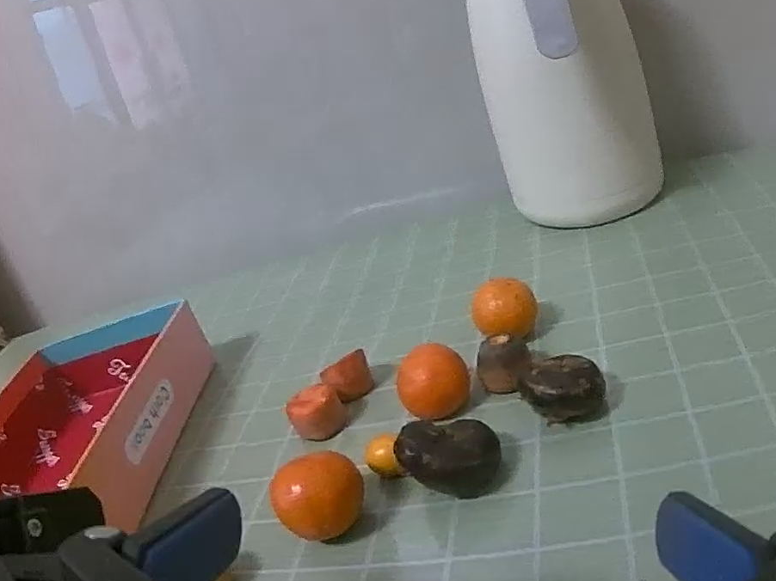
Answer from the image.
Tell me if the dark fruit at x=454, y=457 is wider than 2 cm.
Yes
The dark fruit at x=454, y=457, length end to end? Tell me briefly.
Roughly 4.5 cm at its longest.
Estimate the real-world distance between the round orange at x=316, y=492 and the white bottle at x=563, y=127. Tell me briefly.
Straight line: 30.9 cm.
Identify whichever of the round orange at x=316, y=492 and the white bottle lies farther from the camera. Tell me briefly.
The white bottle is the more distant one.
